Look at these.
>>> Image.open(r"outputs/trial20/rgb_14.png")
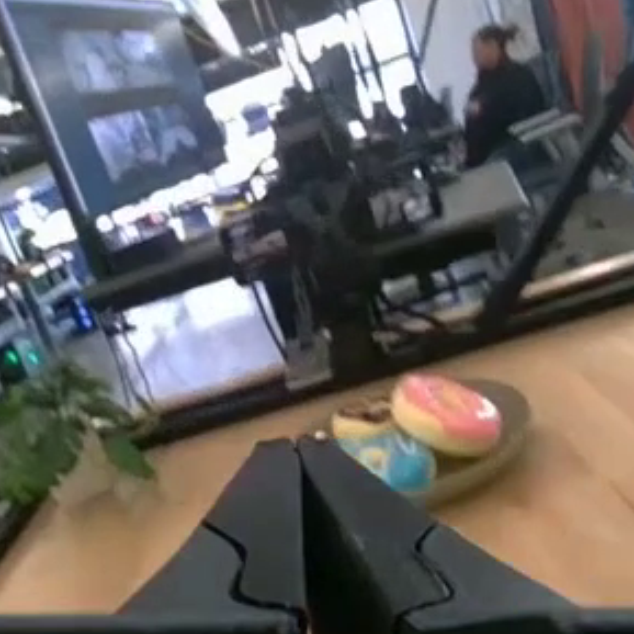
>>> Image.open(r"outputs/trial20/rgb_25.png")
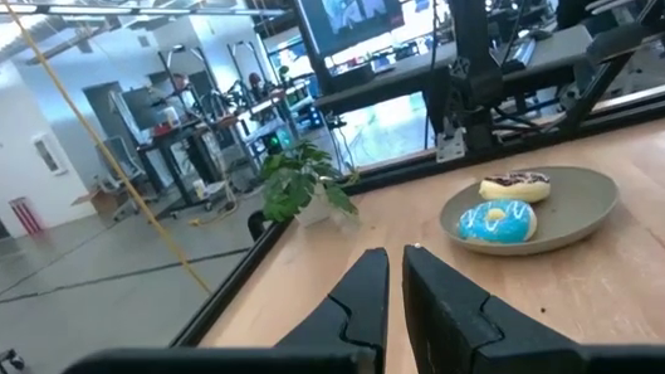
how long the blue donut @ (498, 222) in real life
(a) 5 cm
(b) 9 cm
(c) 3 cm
(b) 9 cm
